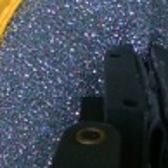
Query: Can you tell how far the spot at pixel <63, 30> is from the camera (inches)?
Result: ~4.5in
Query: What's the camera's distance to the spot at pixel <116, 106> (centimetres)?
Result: ~8.0cm
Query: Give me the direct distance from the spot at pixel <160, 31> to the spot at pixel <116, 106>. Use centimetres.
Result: ~4.6cm
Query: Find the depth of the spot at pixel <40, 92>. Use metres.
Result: ~0.118m
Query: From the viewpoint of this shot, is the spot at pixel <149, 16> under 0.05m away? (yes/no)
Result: no
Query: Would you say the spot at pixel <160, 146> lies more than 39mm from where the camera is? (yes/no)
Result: yes
